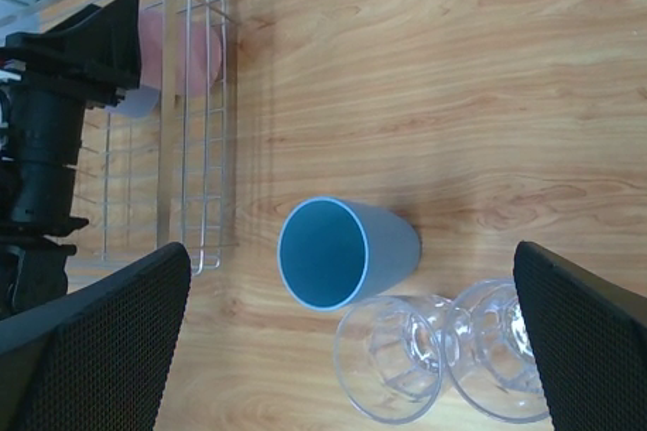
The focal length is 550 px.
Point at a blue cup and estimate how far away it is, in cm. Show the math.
Pixel: (343, 252)
Opposite edges: (280, 270), (406, 223)
Size in pixels = sqrt((406 - 280)^2 + (270 - 223)^2) = 134 px
Physical size ≈ 10.3 cm
Distance = focal length * physical size / size in pixels = 550 * 10.3 / 134 = 42.3 cm
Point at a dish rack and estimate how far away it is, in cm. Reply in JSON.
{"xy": [125, 184], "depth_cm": 67.1}
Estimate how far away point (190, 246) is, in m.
0.60
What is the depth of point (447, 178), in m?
0.44
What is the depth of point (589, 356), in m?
0.10
